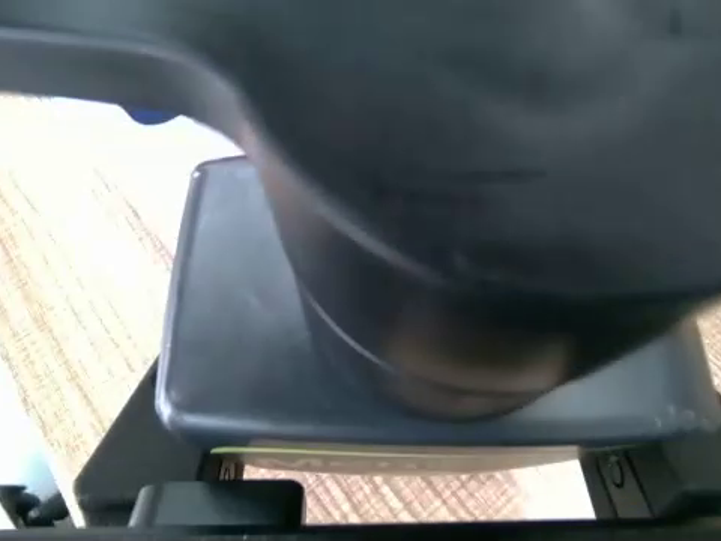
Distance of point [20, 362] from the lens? 15.8 cm
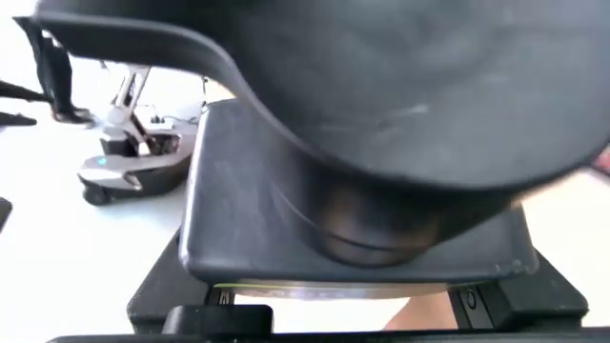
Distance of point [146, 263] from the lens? 130.0 cm
